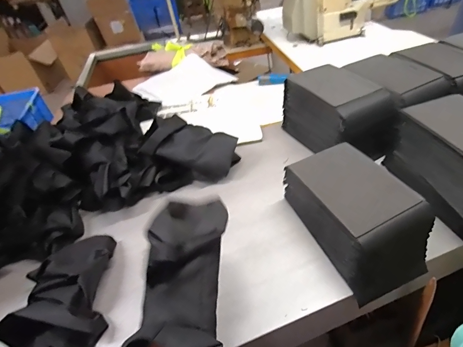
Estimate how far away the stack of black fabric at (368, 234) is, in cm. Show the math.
Endpoints: (322, 151), (411, 280)
Physical size ≈ 32.3 cm
Size in the image = √((411 - 322)² + (280 - 151)²) = 157 px
Focal length ≈ 290 px
Depth = focal length × physical size / size in the image = 290 × 32.3 / 157 = 59.7 cm
